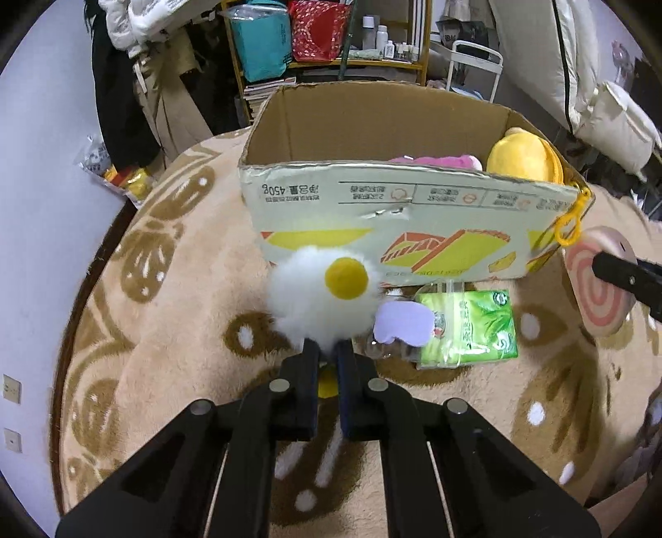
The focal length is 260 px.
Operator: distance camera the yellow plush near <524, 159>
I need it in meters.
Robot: It's roughly 0.143 m from the lens.
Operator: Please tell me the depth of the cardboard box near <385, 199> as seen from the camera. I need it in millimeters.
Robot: Depth: 114 mm.
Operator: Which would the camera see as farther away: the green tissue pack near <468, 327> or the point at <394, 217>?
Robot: The green tissue pack near <468, 327>, I'd say.
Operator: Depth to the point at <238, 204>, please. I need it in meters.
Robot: 0.257 m, roughly.
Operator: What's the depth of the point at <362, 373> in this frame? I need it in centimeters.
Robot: The camera is 8.1 cm from the point at <362, 373>.
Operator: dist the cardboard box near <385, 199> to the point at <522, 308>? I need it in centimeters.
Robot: That's roughly 18.4 cm.
